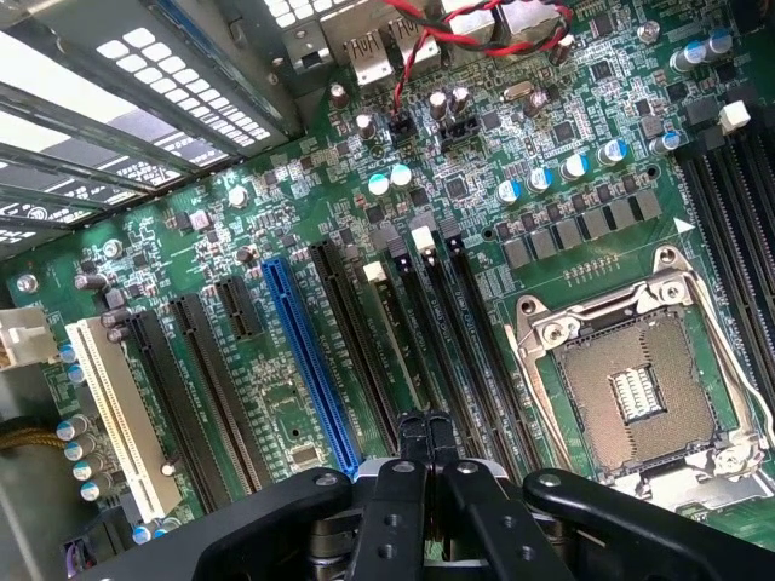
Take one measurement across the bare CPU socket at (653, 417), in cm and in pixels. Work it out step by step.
Real size ~ 8.8 cm
Edges: (607, 292), (686, 504)
Apparent size = sqrt((686 - 607)**2 + (504 - 292)**2) = 226 px
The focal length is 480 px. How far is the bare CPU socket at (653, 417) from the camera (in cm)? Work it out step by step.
Distance from the camera = focal length * real size / apparent size = 480 * 8.8 / 226 = 18.7 cm
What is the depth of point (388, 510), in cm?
8.9
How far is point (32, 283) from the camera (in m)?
0.20
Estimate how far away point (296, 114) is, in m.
0.19
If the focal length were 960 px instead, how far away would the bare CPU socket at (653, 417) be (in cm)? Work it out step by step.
Distance from the camera = focal length * real size / apparent size = 960 * 8.8 / 226 = 37.4 cm
